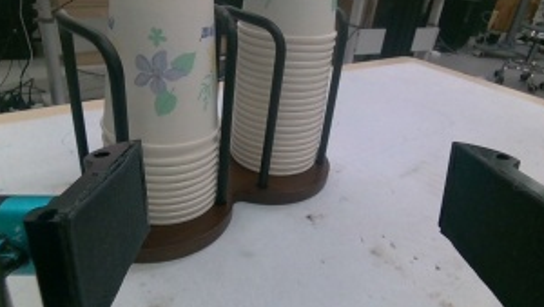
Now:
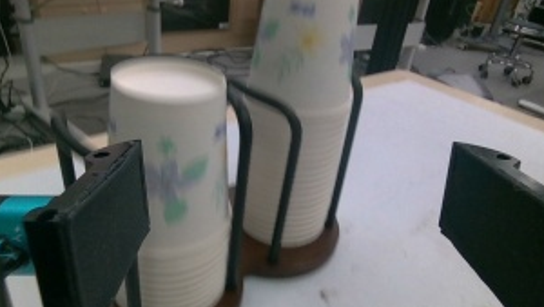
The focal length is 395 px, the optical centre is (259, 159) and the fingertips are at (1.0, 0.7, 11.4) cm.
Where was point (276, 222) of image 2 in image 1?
[264, 147]
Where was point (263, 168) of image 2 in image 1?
[251, 97]
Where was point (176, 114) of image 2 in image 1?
[166, 6]
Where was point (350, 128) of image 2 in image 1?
[337, 61]
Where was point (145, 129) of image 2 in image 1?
[138, 20]
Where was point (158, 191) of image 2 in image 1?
[149, 78]
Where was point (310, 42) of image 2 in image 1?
out of view
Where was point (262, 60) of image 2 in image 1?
out of view
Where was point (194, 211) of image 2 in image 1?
[184, 107]
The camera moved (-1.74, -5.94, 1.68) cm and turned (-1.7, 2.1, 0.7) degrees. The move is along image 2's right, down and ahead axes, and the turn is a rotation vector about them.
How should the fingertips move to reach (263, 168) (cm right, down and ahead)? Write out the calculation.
In image 1: (251, 97)
Lens distortion: small
With the camera's turn undone = (251, 97) rotated by (1.7, -2.1, -0.7) degrees = (236, 85)
Shift in y = 85 - 168 = -83 px
Pixels from centre = 85 - 159 = -74 px
Depth = (focal length × move down - pixels from centre × move ahead) / shift = (395 × (-5.94) - (-74) × 1.68) / (-83) = (-2346.3 - (-124.32)) / (-83) = -2221.98 / (-83) = 26.8 cm
Right of the camera = (x - centre x) × depth / focal length = (263 - 259) × 26.8 / 395 = 0.3 cm
Down from the camera = (y - centre y) × depth / focal length = (168 - 159) × 26.8 / 395 = 0.6 cm
From the fingertips = (right, down, depth) - fingertips = (0.3, 0.6, 26.8) - (1.0, 0.7, 11.4) = (-0.7, -0.1, 15.4) cm
Is that point where the fingertips would close? no
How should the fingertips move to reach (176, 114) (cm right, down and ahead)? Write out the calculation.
In image 1: (166, 6)
Lens distortion: small
With the camera's turn undone = (166, 6) rotated by (1.7, -2.1, -0.7) degrees = (147, -8)
Shift in y = -8 - 114 = -122 px
Pixels from centre = -8 - 159 = -167 px
Depth = (focal length × move down - pixels from centre × move ahead) / shift = (395 × (-5.94) - (-167) × 1.68) / (-122) = (-2346.3 - (-280.56)) / (-122) = -2065.74 / (-122) = 16.9 cm
Right of the camera = (x - centre x) × depth / focal length = (176 - 259) × 16.9 / 395 = -3.6 cm
Down from the camera = (y - centre y) × depth / focal length = (114 - 159) × 16.9 / 395 = -1.9 cm
From the fingertips = (right, down, depth) - fingertips = (-3.6, -1.9, 16.9) - (1.0, 0.7, 11.4) = (-4.6, -2.6, 5.5) cm
Is that point where the fingertips would close? no
